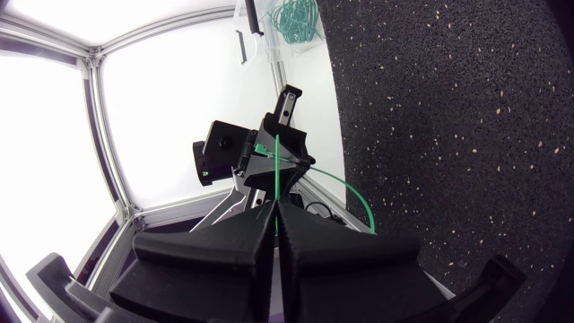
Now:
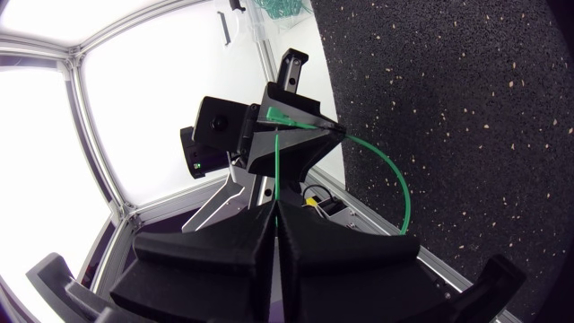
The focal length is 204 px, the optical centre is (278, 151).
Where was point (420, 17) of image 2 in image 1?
[419, 50]
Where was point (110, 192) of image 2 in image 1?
[118, 192]
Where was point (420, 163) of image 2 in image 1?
[414, 185]
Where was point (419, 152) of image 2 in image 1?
[414, 175]
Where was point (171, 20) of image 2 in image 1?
[191, 33]
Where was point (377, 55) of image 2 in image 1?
[380, 83]
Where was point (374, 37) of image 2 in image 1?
[378, 67]
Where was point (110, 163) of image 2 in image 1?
[121, 164]
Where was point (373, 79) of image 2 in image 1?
[376, 106]
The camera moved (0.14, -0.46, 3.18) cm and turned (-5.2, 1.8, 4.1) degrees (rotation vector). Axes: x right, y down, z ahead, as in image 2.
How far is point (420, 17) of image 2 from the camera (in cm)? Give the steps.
Same point in image 1: (419, 50)
Lens distortion: too large to triangulate
Estimated depth ≈ 15.7 cm
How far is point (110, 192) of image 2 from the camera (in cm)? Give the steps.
Same point in image 1: (118, 192)
Lens distortion: too large to triangulate
Estimated depth ≈ 60.0 cm
